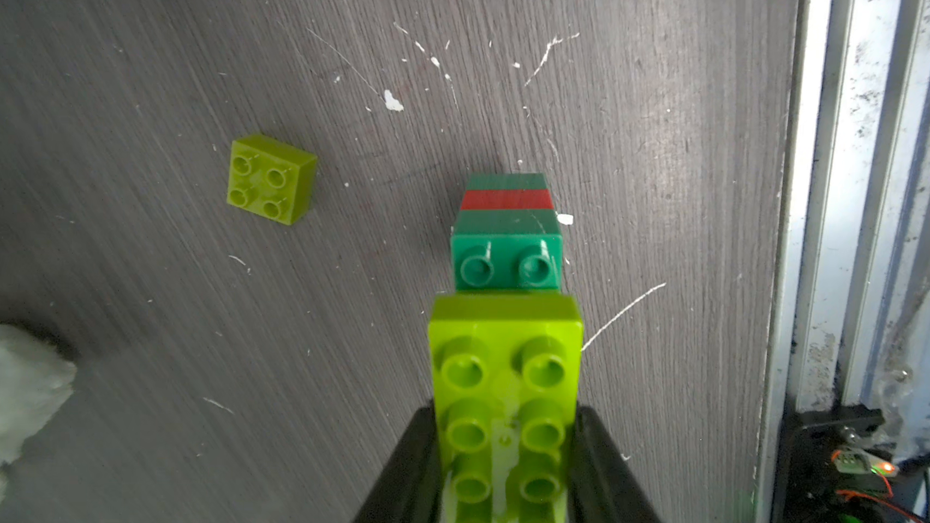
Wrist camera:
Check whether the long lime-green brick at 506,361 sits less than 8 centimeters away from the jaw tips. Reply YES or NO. YES
